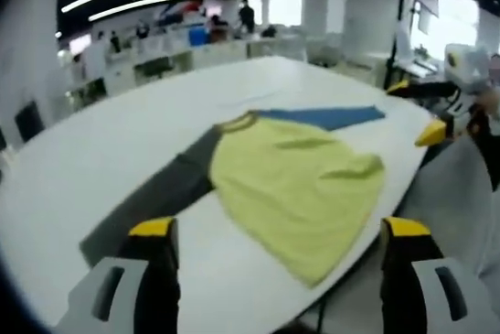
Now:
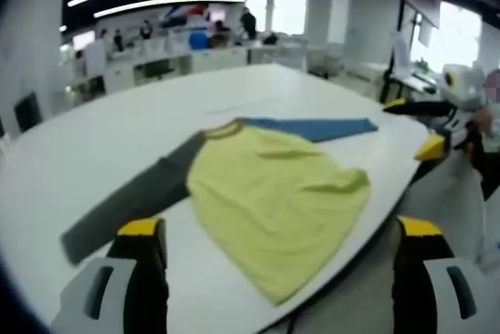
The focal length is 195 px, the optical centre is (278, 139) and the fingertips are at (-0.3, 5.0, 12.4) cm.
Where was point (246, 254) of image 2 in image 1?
[277, 241]
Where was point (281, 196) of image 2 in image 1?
[303, 183]
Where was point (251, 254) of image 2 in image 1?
[282, 241]
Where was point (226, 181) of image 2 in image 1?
[248, 172]
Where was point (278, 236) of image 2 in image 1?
[306, 222]
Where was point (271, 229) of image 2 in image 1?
[298, 215]
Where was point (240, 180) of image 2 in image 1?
[262, 171]
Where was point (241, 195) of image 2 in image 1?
[265, 185]
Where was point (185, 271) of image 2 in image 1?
[216, 261]
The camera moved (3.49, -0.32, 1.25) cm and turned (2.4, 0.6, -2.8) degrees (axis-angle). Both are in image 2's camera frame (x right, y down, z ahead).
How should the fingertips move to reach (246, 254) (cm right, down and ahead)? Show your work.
Match in image 1: (277, 241)
Lens distortion: too large to triangulate
Estimated depth ≈ 23.9 cm
Right of the camera ≈ -4.5 cm
Down from the camera ≈ 16.2 cm
Offset = (right, down, depth) − fingertips = (-4.5, 16.2, 23.9) − (-0.3, 5.0, 12.4) = (-4.2, 11.2, 11.5) cm
Would closing now pinch that exact spot? no
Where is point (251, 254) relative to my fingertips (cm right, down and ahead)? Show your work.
Match in image 1: (282, 241)
Lens distortion: too large to triangulate
Estimated depth ≈ 23.9 cm
Right of the camera ≈ -3.8 cm
Down from the camera ≈ 16.2 cm
Offset = (right, down, depth) − fingertips = (-3.8, 16.2, 23.9) − (-0.3, 5.0, 12.4) = (-3.5, 11.2, 11.5) cm
Would closing now pinch that exact spot? no
